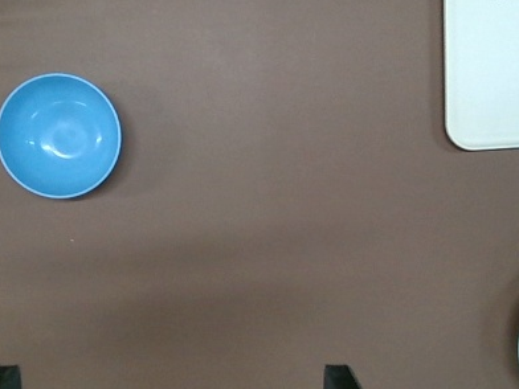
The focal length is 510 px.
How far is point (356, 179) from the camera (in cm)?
62.0
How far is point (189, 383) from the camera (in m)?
0.637
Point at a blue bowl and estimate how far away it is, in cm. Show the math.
Pixel: (57, 121)
Edges: (58, 73), (58, 197)
Apparent size = 197 - 73 = 124 px
Actual size: about 13.8 cm
Distance = focal length * actual size / apparent size = 510 * 13.8 / 124 = 56.8 cm
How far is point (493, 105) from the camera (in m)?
0.616
